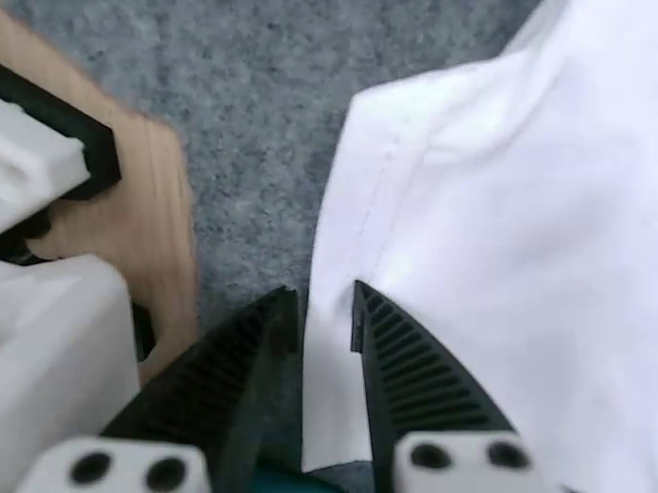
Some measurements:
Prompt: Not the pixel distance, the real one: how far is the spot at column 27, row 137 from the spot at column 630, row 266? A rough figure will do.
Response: 5 inches

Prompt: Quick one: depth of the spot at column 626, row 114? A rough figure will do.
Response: 4 inches

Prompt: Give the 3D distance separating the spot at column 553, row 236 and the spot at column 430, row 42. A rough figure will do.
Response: 2 inches

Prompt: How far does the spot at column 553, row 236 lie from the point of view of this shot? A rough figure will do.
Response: 4 inches

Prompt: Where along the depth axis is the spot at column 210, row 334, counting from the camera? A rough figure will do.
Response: 4 inches

